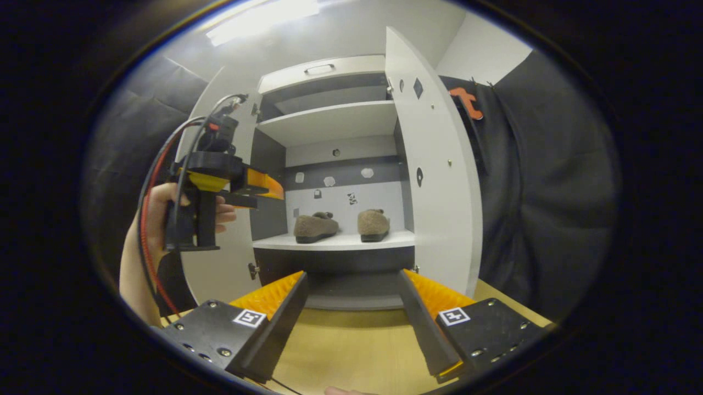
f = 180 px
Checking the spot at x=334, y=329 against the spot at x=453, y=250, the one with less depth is the spot at x=453, y=250.
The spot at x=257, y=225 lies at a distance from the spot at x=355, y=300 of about 41.2 cm.
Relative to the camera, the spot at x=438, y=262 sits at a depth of 24.6 cm.
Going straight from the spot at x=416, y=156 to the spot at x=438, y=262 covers 23.6 cm.
